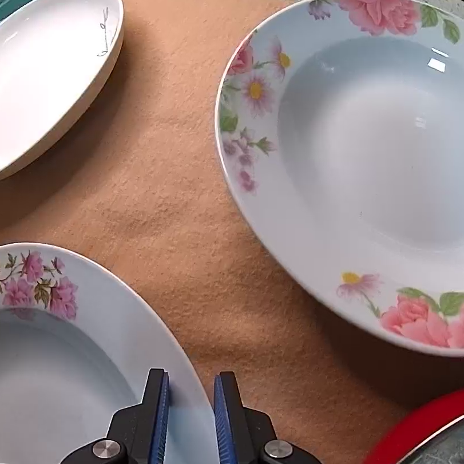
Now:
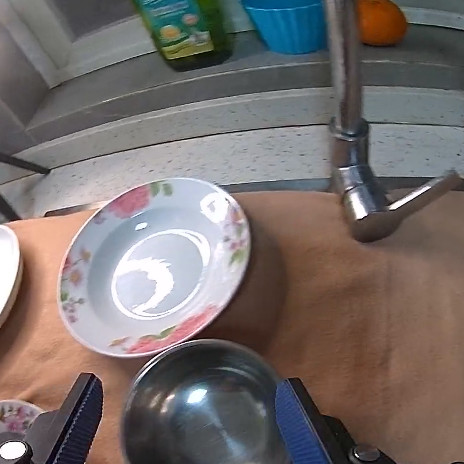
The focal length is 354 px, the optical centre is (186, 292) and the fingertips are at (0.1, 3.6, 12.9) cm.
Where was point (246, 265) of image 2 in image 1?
out of view
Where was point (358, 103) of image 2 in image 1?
out of view
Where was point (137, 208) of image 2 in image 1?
[390, 28]
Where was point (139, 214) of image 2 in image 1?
[395, 40]
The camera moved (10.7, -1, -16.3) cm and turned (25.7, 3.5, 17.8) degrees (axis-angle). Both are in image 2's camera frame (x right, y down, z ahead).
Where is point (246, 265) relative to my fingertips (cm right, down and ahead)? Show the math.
Match in image 1: out of view, so can't triangulate
Depth by eye ~ 25.3 cm
Right of the camera = (x - centre x) * depth / focal length = (246 - 186) * 25.3 / 354 = 4.3 cm
Down from the camera = (y - centre y) * depth / focal length = (265 - 292) * 25.3 / 354 = -1.9 cm
Offset = (right, down, depth) - fingertips = (4.3, -1.9, 25.3) - (0.1, 3.6, 12.9) = (4.2, -5.5, 12.4) cm
Between the fingers? no
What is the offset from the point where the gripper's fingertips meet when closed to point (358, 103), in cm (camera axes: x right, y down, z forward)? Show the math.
Match in image 1: out of view, so can't triangulate
Depth by eye ~ 20.6 cm
Right of the camera ~ 12.4 cm
Down from the camera ~ -13.6 cm
Offset = (right, down, depth) - fingertips = (12.4, -13.6, 20.6) - (0.1, 3.6, 12.9) = (12.3, -17.2, 7.7) cm
Between the fingers? no
